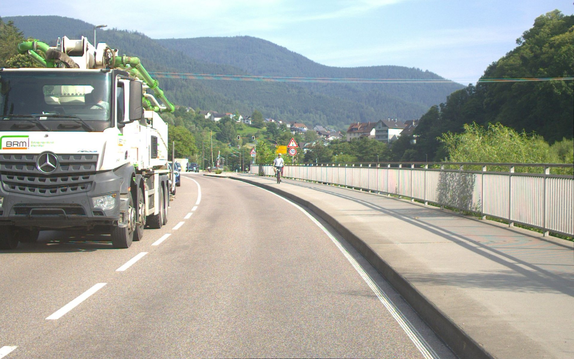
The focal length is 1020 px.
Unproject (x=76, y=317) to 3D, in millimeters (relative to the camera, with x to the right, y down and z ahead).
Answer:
(-2074, 1400, 10189)

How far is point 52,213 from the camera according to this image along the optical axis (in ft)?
57.6

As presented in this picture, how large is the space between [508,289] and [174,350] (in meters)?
3.98

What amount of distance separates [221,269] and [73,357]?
6.73 m

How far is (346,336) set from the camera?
9060 mm

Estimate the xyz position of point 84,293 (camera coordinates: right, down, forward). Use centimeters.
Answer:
(-236, 137, 1202)

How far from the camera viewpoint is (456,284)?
1114cm

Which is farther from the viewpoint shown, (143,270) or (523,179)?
(523,179)

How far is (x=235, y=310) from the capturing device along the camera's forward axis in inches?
418

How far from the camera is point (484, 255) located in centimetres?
1421

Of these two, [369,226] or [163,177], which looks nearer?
[369,226]

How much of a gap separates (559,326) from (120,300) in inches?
203

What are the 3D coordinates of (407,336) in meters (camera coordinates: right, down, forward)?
(1.06, 1.39, 8.94)

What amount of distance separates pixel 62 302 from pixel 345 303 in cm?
311

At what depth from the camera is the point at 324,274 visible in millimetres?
13896

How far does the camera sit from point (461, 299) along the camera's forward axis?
9940mm

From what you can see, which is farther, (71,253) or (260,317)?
(71,253)

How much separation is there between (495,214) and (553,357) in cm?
1436

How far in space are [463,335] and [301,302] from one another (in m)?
3.20

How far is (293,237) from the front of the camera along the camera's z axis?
20439mm

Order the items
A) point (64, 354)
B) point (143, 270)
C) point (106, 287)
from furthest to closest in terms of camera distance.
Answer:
point (143, 270)
point (106, 287)
point (64, 354)

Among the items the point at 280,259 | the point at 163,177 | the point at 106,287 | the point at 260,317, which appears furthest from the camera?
the point at 163,177

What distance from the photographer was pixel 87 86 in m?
19.3
